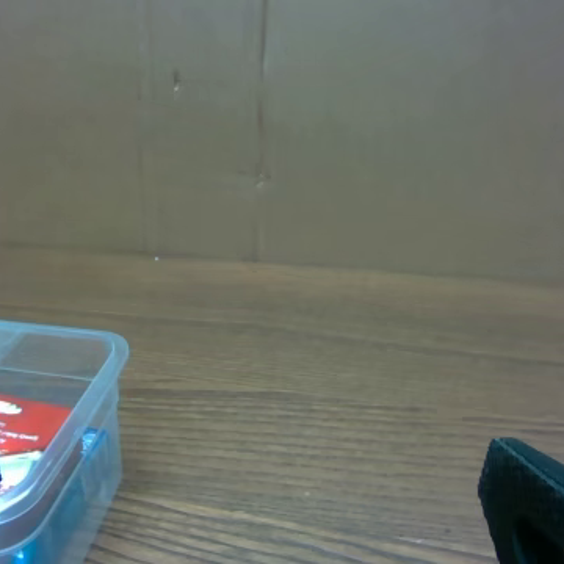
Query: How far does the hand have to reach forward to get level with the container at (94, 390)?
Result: approx. 13.3 cm
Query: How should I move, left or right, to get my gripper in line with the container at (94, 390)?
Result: left
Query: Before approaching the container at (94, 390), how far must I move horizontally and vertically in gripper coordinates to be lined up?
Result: left 6.9 cm; down 8.3 cm
